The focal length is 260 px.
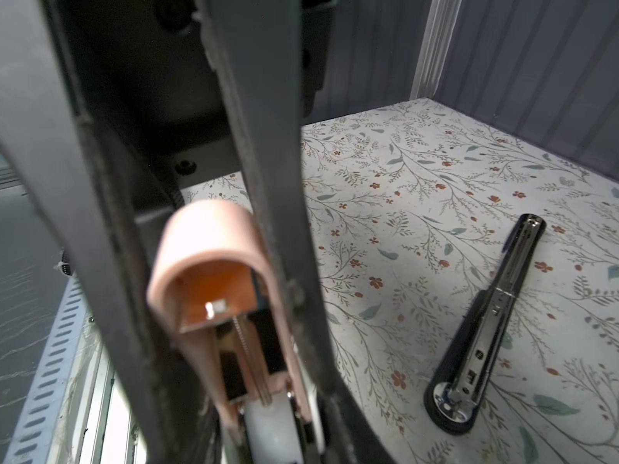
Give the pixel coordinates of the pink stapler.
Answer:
[204, 241]

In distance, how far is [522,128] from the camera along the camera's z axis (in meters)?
0.620

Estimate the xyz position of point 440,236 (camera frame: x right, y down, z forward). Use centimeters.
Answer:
(18.1, 0.5, 39.8)

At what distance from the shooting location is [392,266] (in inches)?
14.14

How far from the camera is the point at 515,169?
50.7cm

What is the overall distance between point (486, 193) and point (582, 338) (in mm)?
225

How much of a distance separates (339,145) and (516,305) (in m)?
0.399

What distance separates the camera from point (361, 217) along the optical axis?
0.426 meters

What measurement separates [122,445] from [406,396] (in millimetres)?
261

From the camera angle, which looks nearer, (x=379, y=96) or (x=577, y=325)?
(x=577, y=325)

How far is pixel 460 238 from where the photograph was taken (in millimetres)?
395

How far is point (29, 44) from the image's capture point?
0.119 feet

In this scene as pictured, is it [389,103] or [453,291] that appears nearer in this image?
[453,291]

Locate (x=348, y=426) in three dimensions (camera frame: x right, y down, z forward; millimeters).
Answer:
(7, 37, 55)

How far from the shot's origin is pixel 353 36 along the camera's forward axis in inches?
25.03

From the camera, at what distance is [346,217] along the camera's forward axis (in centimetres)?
42.6

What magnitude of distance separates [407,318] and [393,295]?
3.0cm

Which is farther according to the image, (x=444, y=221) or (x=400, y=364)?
(x=444, y=221)
